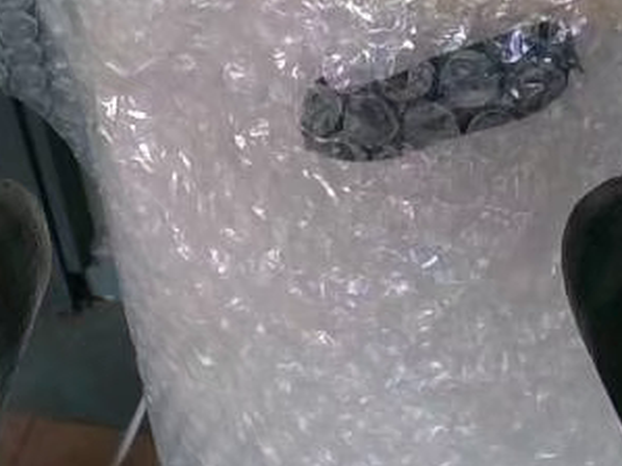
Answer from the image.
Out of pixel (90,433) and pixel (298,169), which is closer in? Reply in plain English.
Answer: Pixel (298,169), by the look of it.
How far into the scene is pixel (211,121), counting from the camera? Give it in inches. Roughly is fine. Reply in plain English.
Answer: That's 7 in.
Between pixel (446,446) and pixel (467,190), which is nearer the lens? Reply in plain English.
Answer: The nearer one is pixel (467,190).
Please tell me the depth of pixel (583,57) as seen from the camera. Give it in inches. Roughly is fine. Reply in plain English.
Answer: I'd say 6 in.
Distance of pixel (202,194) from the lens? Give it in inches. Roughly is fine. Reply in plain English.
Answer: Pixel (202,194) sits about 8 in away.
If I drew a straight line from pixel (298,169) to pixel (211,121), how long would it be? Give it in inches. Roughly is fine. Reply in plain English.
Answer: ~1 in
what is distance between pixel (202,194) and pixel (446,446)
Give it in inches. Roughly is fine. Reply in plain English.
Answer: Around 3 in.
